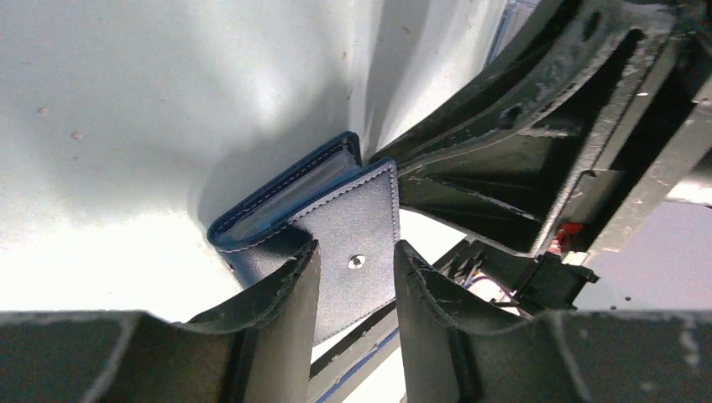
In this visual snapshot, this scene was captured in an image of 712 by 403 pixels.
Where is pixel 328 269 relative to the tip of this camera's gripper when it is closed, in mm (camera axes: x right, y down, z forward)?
(-12, 12, 18)

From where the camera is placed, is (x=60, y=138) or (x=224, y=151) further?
(x=224, y=151)

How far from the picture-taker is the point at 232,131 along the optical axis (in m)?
0.116

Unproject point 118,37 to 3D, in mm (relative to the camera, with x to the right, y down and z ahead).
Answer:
(-54, -37, 81)

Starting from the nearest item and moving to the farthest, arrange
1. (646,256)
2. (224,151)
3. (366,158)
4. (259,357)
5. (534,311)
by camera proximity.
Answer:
(259,357)
(224,151)
(366,158)
(534,311)
(646,256)

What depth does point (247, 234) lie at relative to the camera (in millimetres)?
135

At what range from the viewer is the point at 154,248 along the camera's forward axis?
118 mm

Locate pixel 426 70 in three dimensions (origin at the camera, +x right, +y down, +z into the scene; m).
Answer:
(0.034, -0.066, 0.181)

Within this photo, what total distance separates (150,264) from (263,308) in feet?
0.211

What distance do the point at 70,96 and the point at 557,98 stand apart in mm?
124

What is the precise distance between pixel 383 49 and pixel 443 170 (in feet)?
0.182

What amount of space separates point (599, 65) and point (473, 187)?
67mm

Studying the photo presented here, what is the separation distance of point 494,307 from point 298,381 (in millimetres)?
57

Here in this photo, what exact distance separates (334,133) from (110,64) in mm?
86

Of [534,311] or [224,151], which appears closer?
[224,151]

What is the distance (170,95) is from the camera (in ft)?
0.314

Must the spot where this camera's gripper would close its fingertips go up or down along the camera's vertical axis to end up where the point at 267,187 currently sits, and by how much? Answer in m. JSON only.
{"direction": "up", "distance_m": 0.025}

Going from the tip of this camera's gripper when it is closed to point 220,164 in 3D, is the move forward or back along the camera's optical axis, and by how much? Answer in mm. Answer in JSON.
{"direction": "back", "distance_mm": 30}

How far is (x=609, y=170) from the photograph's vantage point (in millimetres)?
115

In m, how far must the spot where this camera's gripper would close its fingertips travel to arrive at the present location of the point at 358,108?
0.060

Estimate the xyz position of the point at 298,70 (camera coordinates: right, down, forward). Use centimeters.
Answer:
(-2.0, -4.5, 12.3)

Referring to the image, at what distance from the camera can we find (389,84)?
0.164 m

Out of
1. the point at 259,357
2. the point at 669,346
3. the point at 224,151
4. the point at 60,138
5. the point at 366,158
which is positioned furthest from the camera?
the point at 366,158

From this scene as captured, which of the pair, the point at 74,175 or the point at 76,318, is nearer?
the point at 76,318

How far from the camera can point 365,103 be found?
6.25 inches

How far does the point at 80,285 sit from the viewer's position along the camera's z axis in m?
0.105

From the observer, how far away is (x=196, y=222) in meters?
0.125
